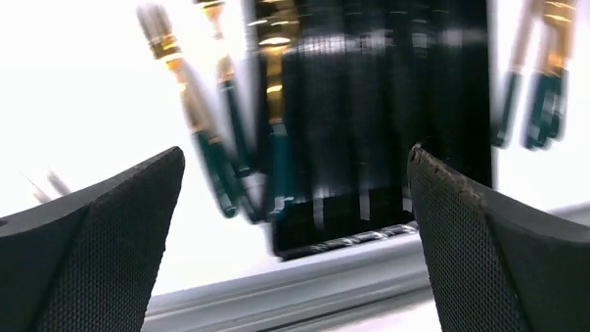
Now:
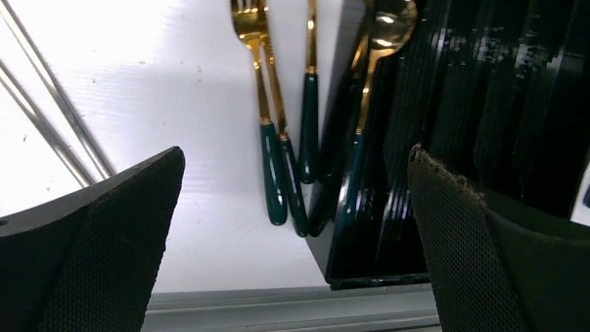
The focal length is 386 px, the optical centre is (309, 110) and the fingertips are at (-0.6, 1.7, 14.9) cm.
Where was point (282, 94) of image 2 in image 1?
[206, 103]
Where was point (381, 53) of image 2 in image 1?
[278, 50]
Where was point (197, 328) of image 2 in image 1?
[194, 327]
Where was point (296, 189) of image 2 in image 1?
[239, 184]
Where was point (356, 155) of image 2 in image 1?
[279, 143]
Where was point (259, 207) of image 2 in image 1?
[213, 205]
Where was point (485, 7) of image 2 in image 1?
out of view
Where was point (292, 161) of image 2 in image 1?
[229, 159]
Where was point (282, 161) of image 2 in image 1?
[219, 161]
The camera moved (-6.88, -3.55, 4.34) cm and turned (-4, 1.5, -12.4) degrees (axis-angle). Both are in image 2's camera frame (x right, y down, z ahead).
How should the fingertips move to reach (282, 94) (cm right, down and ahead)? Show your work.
Same point in image 1: (206, 103)
Lens distortion: small
Without the rotation = (206, 103) rotated by (4, -1.5, 12.4) degrees = (201, 53)
Disparity in x = 201 - 282 = -81 px
Pixels from centre = 201 - 309 = -108 px
Depth = (focal length * move right - pixels from centre * move ahead) / disparity = (386 * (-6.88) - (-108) * 4.34) / (-81) = (-2655.68 - (-468.72)) / (-81) = -2186.96 / (-81) = 27.0 cm
Right of the camera = (x - centre x) * depth / focal length = (282 - 309) * 27.0 / 386 = -1.9 cm
Down from the camera = (y - centre y) * depth / focal length = (94 - 110) * 27.0 / 386 = -1.1 cm
Offset = (right, down, depth) - fingertips = (-1.9, -1.1, 27.0) - (-0.6, 1.7, 14.9) = (-1.3, -2.8, 12.1) cm
Between the fingers? no
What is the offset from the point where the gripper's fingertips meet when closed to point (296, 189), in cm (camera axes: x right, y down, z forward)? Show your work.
Same point in image 1: (239, 184)
Lens distortion: small
Without the rotation = (239, 184) rotated by (4, -1.5, 12.4) degrees = (218, 139)
Disparity in x = 218 - 296 = -78 px
Pixels from centre = 218 - 309 = -91 px
Depth = (focal length * move right - pixels from centre * move ahead) / disparity = (386 * (-6.88) - (-91) * 4.34) / (-78) = (-2655.68 - (-394.94)) / (-78) = -2260.74 / (-78) = 29.0 cm
Right of the camera = (x - centre x) * depth / focal length = (296 - 309) * 29.0 / 386 = -1.0 cm
Down from the camera = (y - centre y) * depth / focal length = (189 - 110) * 29.0 / 386 = 5.9 cm
Offset = (right, down, depth) - fingertips = (-1.0, 5.9, 29.0) - (-0.6, 1.7, 14.9) = (-0.4, 4.2, 14.1) cm
Between the fingers? no
